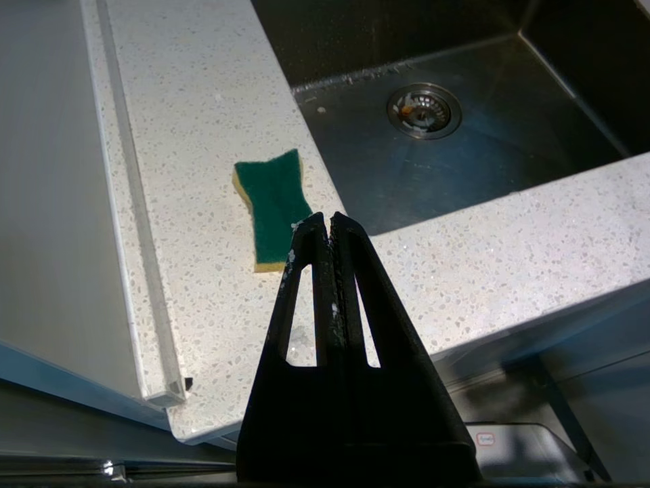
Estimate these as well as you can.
estimated depth of the spot at (645,267) ... 0.347 m
the spot at (602,71) camera range ... 0.676 m
the spot at (345,46) observed depth ... 0.682 m
the spot at (189,363) range from camera ... 0.294 m
estimated 3D distance, the spot at (602,71) to the spot at (355,107) ... 0.360 m
farther one between the spot at (227,337) and the spot at (355,107) ... the spot at (355,107)
the spot at (613,338) z distance from camera ... 0.795 m
